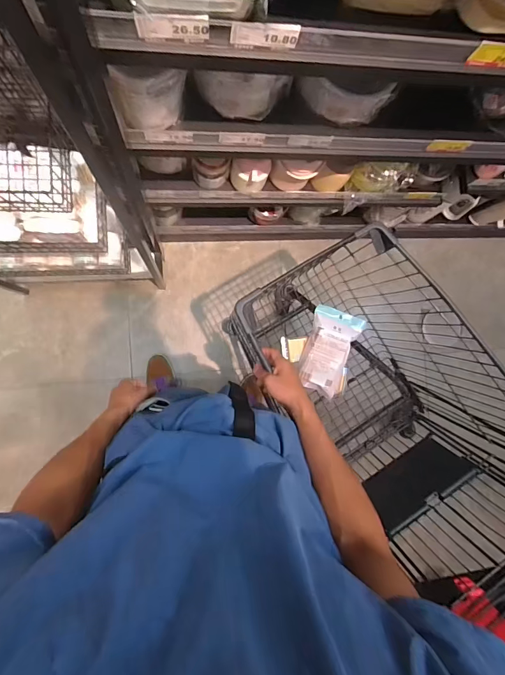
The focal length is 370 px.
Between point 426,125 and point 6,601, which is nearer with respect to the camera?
point 6,601

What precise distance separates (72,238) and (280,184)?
22.30 inches

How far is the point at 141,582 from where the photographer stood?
27.3 cm

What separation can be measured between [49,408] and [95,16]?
3.815 feet

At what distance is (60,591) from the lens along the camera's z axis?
25.4 centimetres

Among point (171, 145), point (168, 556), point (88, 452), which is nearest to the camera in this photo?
point (168, 556)

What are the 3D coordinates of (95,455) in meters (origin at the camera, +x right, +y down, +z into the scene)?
(-0.219, 0.165, 0.517)

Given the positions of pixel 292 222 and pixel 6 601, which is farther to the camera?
pixel 292 222

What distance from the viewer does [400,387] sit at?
1076 mm

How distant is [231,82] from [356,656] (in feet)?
2.441

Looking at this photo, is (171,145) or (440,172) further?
(440,172)

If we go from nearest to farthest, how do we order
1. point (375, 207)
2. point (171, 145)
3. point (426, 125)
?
point (171, 145) < point (426, 125) < point (375, 207)

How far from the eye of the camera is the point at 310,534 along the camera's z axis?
0.401m

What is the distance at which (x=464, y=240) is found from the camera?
145.7 cm

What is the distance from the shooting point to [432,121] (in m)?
0.834

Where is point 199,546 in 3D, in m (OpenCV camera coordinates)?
(-0.046, 0.184, 0.324)

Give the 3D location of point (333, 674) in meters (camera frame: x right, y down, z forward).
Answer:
(0.049, 0.203, 0.222)

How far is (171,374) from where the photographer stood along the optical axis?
4.268 ft

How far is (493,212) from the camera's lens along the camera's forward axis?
1248mm

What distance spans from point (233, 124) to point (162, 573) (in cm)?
78.3

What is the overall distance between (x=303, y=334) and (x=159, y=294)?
0.596 metres

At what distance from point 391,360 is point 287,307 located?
13.01 inches

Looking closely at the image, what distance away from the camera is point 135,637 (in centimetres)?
22.6
